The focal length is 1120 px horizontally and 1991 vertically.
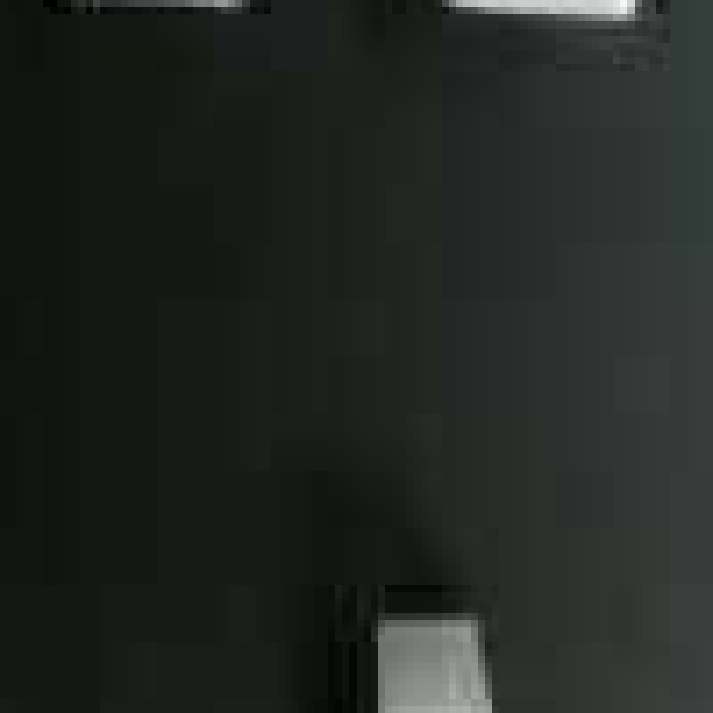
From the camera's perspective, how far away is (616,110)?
8.87 inches

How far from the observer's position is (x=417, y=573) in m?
0.235

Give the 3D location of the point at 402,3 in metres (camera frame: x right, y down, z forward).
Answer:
(0.009, -0.039, 0.222)

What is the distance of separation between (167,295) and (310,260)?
0.029 m

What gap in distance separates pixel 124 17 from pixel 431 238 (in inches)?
2.58

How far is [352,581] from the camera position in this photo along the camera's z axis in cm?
23.5

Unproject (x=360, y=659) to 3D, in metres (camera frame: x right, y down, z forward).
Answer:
(0.001, 0.036, 0.237)

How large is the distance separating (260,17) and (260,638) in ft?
0.238

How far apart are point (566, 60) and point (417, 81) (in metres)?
0.030

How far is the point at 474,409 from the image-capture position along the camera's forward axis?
0.232 meters

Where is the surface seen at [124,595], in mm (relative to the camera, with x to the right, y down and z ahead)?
(-49, 28, 235)

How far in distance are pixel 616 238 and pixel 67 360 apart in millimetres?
112

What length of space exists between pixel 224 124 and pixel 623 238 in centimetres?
8.1

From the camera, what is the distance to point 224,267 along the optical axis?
22.8 cm

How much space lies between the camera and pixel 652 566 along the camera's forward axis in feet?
0.775

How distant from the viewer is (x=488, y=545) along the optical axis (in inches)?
9.25

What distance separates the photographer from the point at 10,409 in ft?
0.756

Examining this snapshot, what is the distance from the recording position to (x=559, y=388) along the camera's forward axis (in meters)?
0.231
